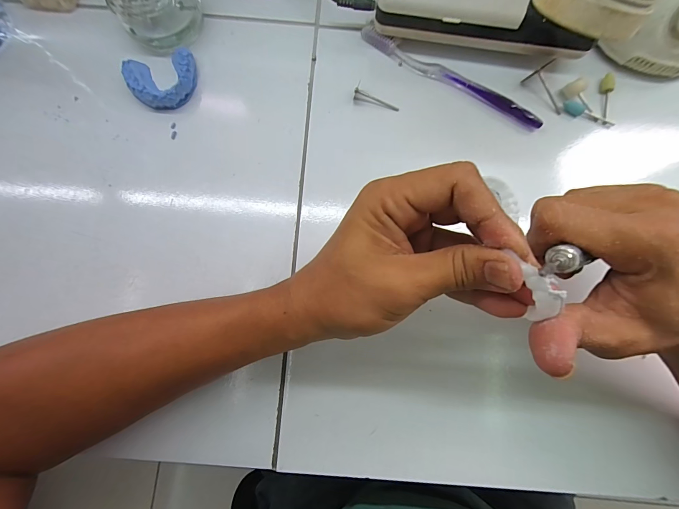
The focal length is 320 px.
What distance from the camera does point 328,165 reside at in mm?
295

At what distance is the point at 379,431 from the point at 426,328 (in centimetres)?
9.0

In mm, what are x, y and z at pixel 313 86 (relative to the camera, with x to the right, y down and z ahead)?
(-25, -162, 307)

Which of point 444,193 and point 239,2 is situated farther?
point 239,2

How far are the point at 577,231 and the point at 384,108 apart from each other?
0.664 feet

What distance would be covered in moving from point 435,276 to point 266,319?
0.101 m

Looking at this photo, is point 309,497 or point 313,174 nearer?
point 313,174

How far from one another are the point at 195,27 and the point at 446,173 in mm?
303

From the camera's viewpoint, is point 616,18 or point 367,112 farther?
point 367,112

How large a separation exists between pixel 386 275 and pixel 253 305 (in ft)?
0.280

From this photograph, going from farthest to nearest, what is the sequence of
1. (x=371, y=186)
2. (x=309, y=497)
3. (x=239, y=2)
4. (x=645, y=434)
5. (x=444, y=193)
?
1. (x=309, y=497)
2. (x=239, y=2)
3. (x=645, y=434)
4. (x=371, y=186)
5. (x=444, y=193)

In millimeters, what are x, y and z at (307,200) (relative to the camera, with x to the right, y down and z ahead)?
(-29, -49, 287)

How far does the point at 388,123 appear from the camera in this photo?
30.2 cm

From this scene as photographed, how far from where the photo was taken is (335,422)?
255mm

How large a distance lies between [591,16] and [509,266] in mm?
154

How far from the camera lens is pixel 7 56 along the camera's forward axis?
0.323 metres

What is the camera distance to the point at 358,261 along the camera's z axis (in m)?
0.170

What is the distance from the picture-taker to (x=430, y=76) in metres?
0.303

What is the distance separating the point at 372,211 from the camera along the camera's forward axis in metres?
0.174

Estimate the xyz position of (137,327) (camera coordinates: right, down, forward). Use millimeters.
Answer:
(-126, 45, 199)

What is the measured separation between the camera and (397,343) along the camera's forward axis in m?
0.265

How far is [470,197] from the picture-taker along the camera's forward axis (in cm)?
15.3

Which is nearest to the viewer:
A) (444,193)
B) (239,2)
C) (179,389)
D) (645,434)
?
(444,193)
